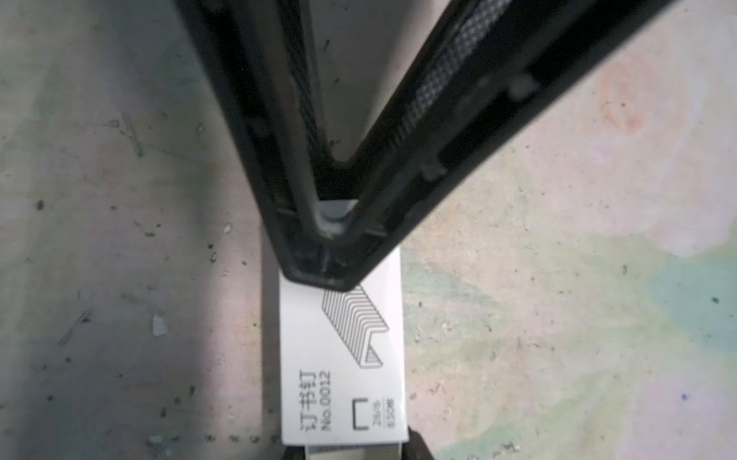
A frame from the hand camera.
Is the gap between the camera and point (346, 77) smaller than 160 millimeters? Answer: Yes.
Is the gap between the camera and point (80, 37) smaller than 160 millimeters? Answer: Yes.
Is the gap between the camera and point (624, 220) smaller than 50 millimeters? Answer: No.
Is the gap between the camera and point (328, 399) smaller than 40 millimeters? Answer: No.
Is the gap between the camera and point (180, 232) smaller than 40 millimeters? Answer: No.
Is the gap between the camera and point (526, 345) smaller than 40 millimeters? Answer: No.
